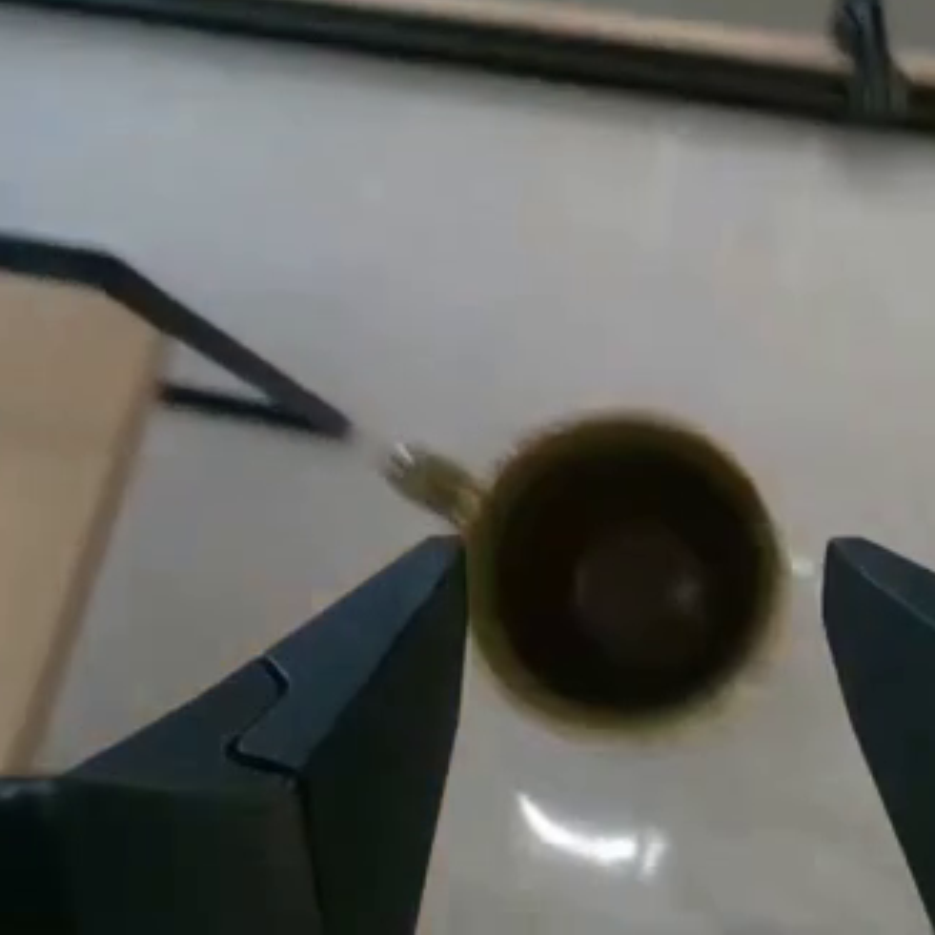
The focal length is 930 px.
Distance from the fingertips to the mug at 616,524: 255 mm.
